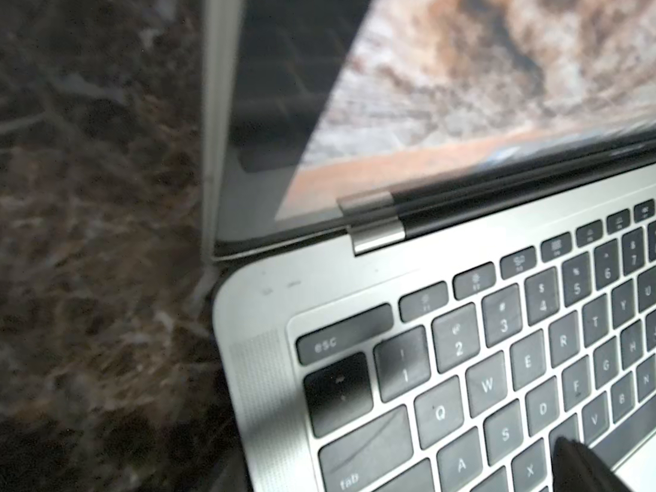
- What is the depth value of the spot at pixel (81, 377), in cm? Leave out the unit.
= 9.3
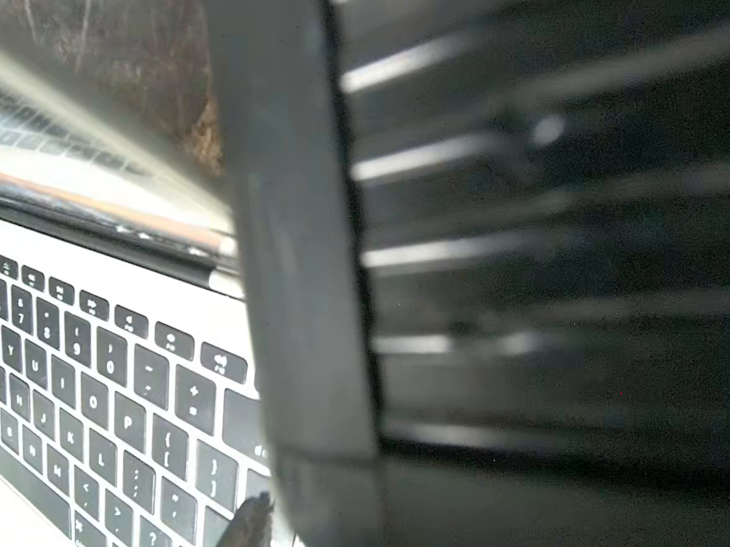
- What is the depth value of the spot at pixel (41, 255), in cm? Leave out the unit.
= 14.4
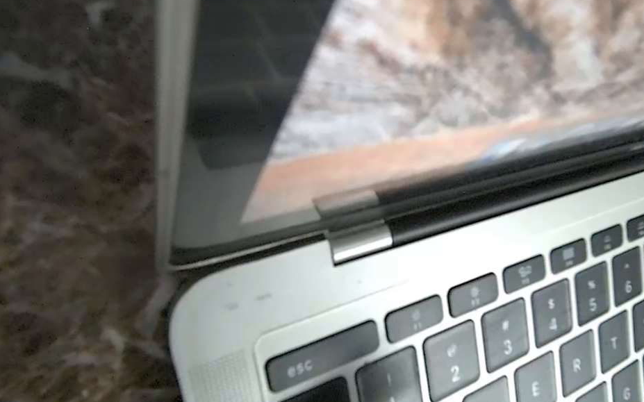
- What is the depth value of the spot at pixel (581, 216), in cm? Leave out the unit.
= 13.7
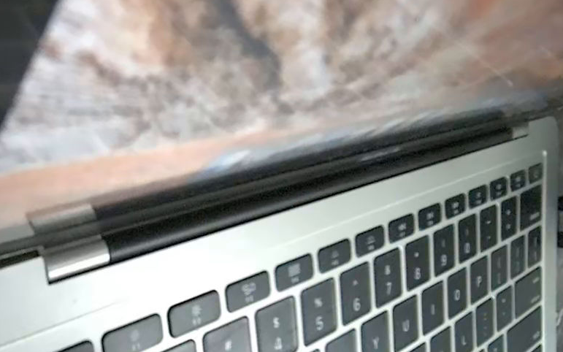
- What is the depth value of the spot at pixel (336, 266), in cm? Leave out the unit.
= 16.8
